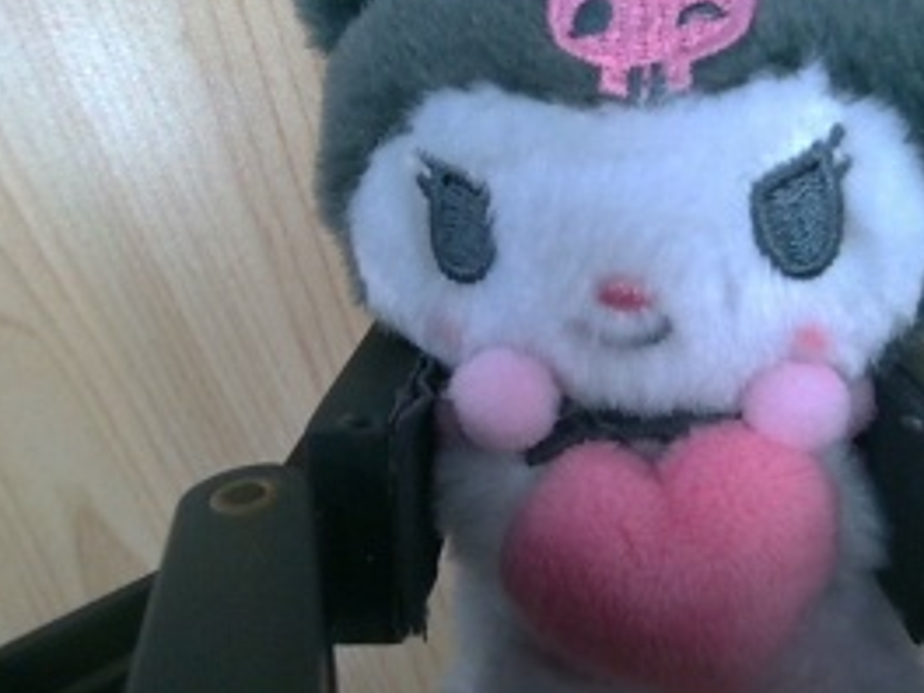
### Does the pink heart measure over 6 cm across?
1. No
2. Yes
1

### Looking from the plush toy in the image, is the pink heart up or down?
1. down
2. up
1

